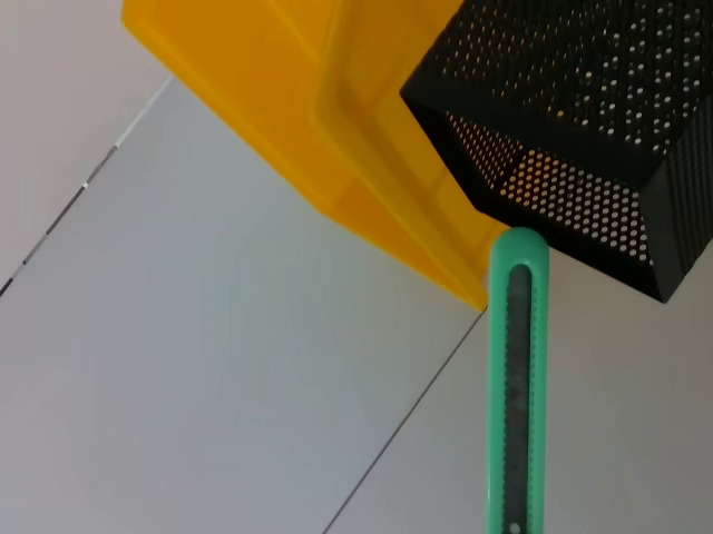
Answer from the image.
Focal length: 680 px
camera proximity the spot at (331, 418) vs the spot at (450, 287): the spot at (450, 287)
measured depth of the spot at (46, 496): 51.9 centimetres
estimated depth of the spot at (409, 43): 25.0 centimetres
